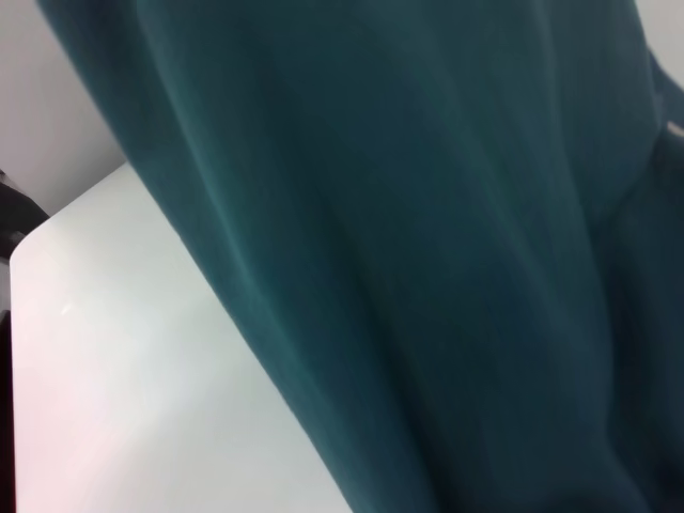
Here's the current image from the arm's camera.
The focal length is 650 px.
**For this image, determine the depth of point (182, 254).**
~46.2 cm

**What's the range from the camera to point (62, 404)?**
~40.8 cm

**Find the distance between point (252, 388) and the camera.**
~33.6 cm

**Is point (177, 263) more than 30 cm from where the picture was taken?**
yes

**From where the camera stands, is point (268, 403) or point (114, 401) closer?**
point (268, 403)

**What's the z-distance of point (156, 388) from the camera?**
~37.4 cm

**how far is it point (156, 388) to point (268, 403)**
~8.7 cm

